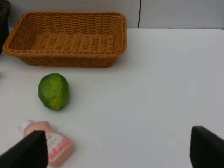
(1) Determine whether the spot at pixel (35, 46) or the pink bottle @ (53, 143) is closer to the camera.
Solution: the pink bottle @ (53, 143)
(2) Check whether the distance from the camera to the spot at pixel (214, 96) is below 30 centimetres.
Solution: no
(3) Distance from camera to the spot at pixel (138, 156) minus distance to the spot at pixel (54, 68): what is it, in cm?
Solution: about -16.5 centimetres
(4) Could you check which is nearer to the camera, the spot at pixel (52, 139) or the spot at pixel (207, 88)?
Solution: the spot at pixel (52, 139)
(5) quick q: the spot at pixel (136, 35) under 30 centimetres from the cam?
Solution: no
